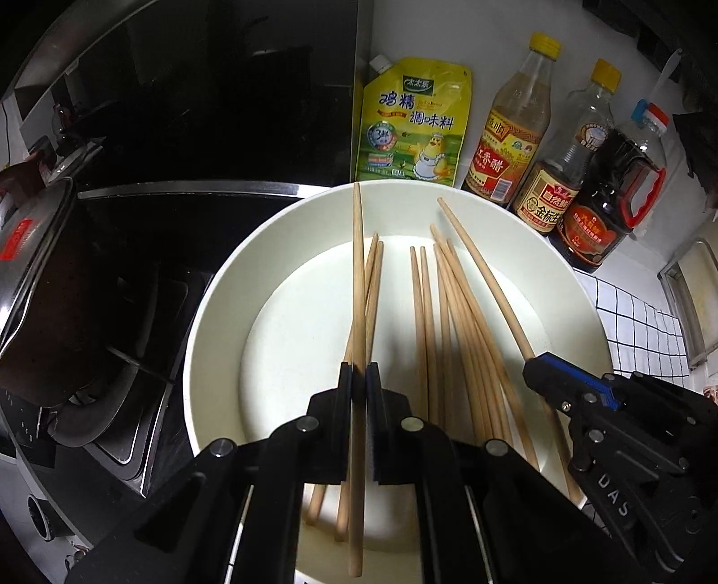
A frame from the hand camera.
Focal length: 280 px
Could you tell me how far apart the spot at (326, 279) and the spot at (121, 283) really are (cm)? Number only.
19.6
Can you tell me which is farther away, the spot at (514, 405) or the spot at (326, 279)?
spot at (326, 279)
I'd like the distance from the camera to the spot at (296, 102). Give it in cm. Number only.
21.8
